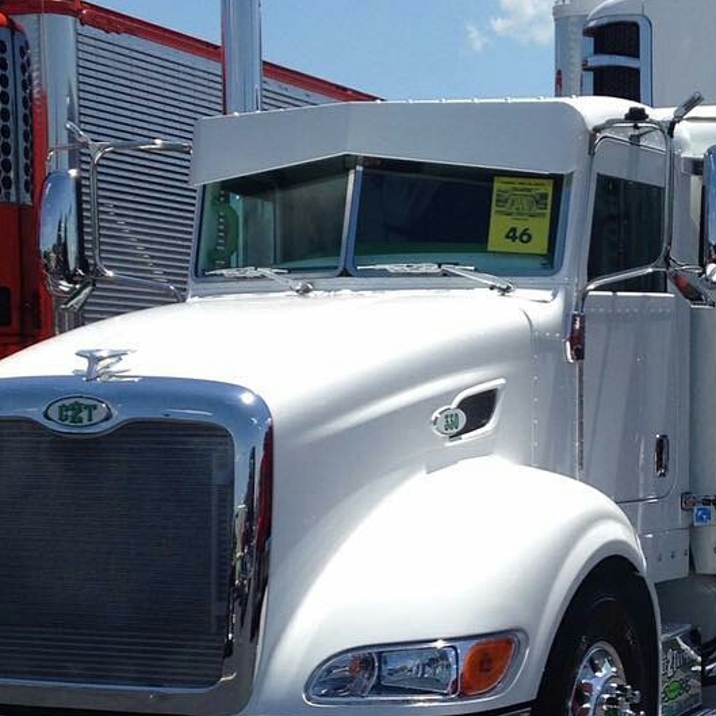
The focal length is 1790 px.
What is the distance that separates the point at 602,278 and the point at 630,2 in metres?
4.57

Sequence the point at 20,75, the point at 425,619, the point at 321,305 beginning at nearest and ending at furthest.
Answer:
1. the point at 425,619
2. the point at 321,305
3. the point at 20,75

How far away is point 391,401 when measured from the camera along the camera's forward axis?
18.2 feet

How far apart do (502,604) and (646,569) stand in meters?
1.33

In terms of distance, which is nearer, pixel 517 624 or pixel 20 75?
pixel 517 624

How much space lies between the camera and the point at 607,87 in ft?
35.4

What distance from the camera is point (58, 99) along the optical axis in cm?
1074

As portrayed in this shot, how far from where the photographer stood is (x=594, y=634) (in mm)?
5721

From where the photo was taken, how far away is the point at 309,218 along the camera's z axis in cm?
692

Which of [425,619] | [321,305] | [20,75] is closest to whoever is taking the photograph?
[425,619]

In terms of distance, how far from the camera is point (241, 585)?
4975mm

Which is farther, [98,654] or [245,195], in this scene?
[245,195]

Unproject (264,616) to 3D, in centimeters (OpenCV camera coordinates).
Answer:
(-26, 72, 499)

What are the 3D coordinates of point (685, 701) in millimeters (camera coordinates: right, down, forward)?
(1278, 1343, 6925)

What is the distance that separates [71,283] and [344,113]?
1.40 metres

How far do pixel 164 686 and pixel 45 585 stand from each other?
49 centimetres

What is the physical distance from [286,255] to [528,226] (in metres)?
0.99

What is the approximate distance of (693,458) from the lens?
738 cm

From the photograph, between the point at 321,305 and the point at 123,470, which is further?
the point at 321,305

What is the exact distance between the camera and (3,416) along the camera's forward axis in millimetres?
5293

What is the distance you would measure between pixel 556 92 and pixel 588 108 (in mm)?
4758

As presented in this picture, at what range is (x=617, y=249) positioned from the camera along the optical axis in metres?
6.81

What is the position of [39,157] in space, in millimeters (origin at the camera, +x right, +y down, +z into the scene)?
(-1905, -1203, 10891)
